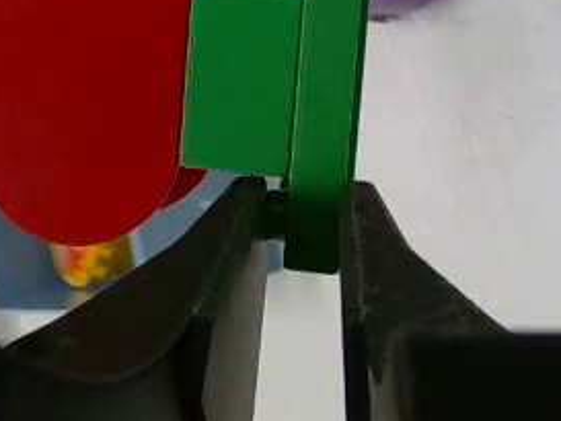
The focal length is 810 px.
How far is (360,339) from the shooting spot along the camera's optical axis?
0.08m

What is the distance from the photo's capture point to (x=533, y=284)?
0.968ft

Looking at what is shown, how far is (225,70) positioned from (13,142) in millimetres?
40

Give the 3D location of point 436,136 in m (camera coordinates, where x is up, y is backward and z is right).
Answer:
(0.029, -0.312, 0.061)

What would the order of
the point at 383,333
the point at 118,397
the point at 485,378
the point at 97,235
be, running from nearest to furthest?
the point at 485,378 → the point at 118,397 → the point at 383,333 → the point at 97,235

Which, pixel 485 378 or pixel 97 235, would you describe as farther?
pixel 97 235

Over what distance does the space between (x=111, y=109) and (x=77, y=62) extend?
0.034 feet

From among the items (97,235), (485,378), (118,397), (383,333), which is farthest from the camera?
(97,235)

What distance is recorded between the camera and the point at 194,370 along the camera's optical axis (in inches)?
3.14

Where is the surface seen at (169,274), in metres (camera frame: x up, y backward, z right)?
(-0.008, -0.101, -0.013)

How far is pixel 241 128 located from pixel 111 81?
0.02 meters

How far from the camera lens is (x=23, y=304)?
0.46 meters

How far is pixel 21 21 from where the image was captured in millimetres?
140

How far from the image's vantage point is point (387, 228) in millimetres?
118

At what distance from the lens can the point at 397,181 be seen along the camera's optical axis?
0.33 metres

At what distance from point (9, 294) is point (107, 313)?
0.41 m

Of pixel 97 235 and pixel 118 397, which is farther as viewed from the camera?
pixel 97 235

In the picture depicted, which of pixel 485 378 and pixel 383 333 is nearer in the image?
pixel 485 378

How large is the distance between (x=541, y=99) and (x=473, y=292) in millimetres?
83

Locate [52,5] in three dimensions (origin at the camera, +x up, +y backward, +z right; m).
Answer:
(0.036, -0.139, -0.039)

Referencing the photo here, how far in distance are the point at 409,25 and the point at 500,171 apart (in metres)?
0.07

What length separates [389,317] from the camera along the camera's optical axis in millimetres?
86

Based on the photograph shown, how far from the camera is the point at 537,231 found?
0.29 metres
